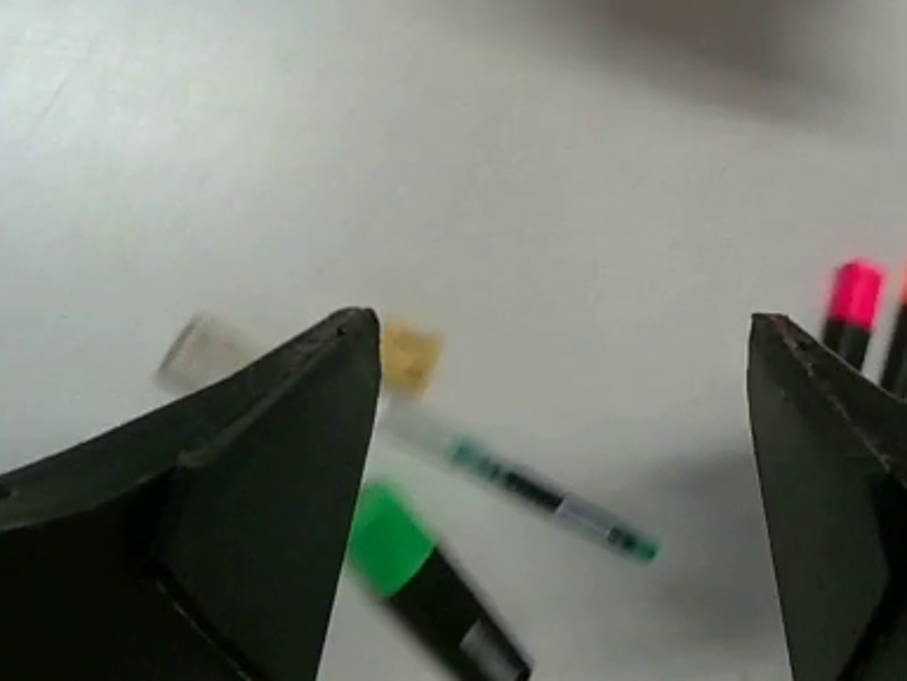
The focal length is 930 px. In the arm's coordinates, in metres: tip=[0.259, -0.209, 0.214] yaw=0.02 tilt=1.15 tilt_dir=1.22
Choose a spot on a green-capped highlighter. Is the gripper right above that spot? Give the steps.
Green-capped highlighter: pixel (399, 559)
Where the gripper would land: (207, 339)
Error right in the image: about 0.068 m
Error up in the image: about -0.075 m
Image right, in the arm's axes = (cos(yaw), sin(yaw)) = (cos(0.02), sin(0.02)) = (1.000, 0.020)
Image up, in the arm's axes = (-sin(yaw), cos(yaw)) = (-0.020, 1.000)
Move = error right * image right + error up * image up = 0.068 * (1.000, 0.020) + (-0.075) * (-0.020, 1.000) = (0.070, -0.074) m
Target = tip + move = (0.259, -0.209) + (0.070, -0.074) = (0.329, -0.283) m
Length of the move = sqrt(0.070^2 + (-0.074)^2) = 0.102 m
Lined up (within 0.02 m)? 0.102 >= 0.02, so no
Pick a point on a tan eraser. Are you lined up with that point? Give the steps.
Tan eraser: pixel (408, 349)
Where the gripper would land: (207, 339)
Error right in the image: about 0.069 m
Error up in the image: about -0.002 m
Image right, in the arm's axes = (cos(yaw), sin(yaw)) = (cos(0.02), sin(0.02)) = (1.000, 0.020)
Image up, in the arm's axes = (-sin(yaw), cos(yaw)) = (-0.020, 1.000)
Move = error right * image right + error up * image up = 0.069 * (1.000, 0.020) + (-0.002) * (-0.020, 1.000) = (0.069, -0.001) m
Target = tip + move = (0.259, -0.209) + (0.069, -0.001) = (0.328, -0.210) m
Length of the move = sqrt(0.069^2 + (-0.001)^2) = 0.069 m
Lined up (within 0.02 m)? 0.069 >= 0.02, so no
